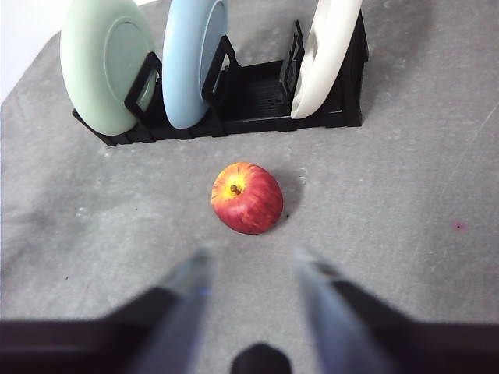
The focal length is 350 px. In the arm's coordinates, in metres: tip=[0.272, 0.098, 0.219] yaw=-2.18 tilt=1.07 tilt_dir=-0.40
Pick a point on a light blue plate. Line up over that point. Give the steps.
Light blue plate: at (196, 25)
Where the gripper would land: (342, 366)
Error right in the image ≈ -0.076 m
Error up in the image ≈ 0.281 m
Image right, in the arm's axes = (cos(yaw), sin(yaw)) = (cos(-2.18), sin(-2.18)) = (-0.572, -0.820)
Image up, in the arm's axes = (-sin(yaw), cos(yaw)) = (0.820, -0.572)
Move = error right × image right + error up × image up = -0.076 × (-0.572, -0.820) + 0.281 × (0.820, -0.572) = (0.274, -0.098) m
New position = tip + move = (0.272, 0.098) + (0.274, -0.098) = (0.546, 0.000) m
Distance to move = √(0.274² + (-0.098)²) = 0.291 m
Already lined up (within 0.02 m)? 0.291 ≥ 0.02, so no
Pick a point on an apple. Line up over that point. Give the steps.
Apple: at (246, 195)
Where the gripper would land: (342, 366)
Error right in the image ≈ -0.059 m
Error up in the image ≈ 0.137 m
Image right, in the arm's axes = (cos(yaw), sin(yaw)) = (cos(-2.18), sin(-2.18)) = (-0.572, -0.820)
Image up, in the arm's axes = (-sin(yaw), cos(yaw)) = (0.820, -0.572)
Move = error right × image right + error up × image up = -0.059 × (-0.572, -0.820) + 0.137 × (0.820, -0.572) = (0.146, -0.030) m
New position = tip + move = (0.272, 0.098) + (0.146, -0.030) = (0.418, 0.068) m
Distance to move = √(0.146² + (-0.030)²) = 0.149 m
Already lined up (within 0.02 m)? 0.149 ≥ 0.02, so no
